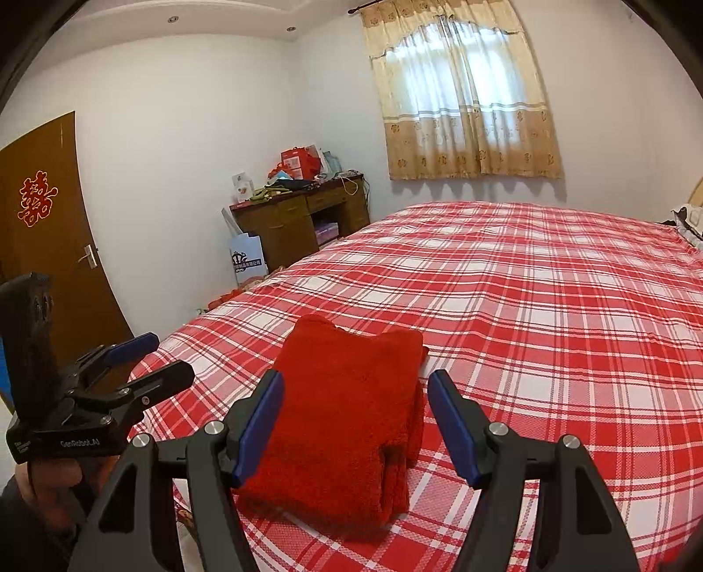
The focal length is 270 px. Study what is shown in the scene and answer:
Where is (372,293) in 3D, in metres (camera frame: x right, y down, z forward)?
(0.036, -0.022, 0.528)

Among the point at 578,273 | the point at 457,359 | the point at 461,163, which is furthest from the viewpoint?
the point at 461,163

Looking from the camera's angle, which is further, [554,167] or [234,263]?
[234,263]

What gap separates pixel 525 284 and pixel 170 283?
2.006 metres

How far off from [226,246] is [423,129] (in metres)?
1.763

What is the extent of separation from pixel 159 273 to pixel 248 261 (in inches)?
26.67

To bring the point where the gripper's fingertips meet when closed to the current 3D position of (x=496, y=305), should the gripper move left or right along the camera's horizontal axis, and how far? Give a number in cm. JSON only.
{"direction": "right", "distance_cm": 23.7}

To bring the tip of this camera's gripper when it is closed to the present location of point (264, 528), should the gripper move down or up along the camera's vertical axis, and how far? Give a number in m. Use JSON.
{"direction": "down", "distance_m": 0.159}

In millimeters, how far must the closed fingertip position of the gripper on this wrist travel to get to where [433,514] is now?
145

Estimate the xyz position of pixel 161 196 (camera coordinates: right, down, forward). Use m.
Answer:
(-1.325, -0.751, 1.451)

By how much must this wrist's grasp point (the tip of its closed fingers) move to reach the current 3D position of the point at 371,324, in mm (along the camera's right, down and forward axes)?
(27, -7, 304)

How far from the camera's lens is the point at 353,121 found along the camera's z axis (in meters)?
2.083

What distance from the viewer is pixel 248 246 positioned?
186.8 cm

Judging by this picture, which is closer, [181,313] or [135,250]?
[135,250]

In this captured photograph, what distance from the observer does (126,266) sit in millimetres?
1353

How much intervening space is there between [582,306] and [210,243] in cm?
212.5

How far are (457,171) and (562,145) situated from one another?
2.809 feet

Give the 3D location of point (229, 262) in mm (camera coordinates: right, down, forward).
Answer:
(-962, -334, 1980)

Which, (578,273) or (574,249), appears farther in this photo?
(574,249)

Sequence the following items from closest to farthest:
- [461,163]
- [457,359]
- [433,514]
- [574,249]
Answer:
[433,514]
[457,359]
[574,249]
[461,163]

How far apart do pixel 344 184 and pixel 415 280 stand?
187.0cm

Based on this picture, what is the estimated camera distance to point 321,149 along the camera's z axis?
2.420 meters

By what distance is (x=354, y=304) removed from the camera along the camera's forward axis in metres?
0.502

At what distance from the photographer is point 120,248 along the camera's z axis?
4.256 ft

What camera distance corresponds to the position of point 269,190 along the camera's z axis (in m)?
1.693

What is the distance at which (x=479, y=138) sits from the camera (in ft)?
5.015

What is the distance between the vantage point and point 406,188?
2.142 m
